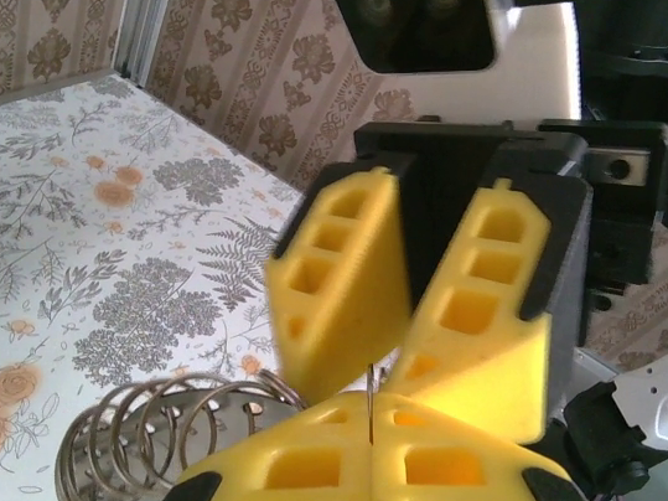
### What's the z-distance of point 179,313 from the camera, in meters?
The depth is 0.479 meters.

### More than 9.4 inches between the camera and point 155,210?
Yes.

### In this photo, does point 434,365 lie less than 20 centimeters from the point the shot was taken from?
Yes.

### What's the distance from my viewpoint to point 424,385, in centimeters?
About 9.1 centimeters.

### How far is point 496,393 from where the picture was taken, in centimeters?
About 9.4 centimeters from the camera.

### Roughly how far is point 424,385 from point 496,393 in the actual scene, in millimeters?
Best guess: 16 millimeters.

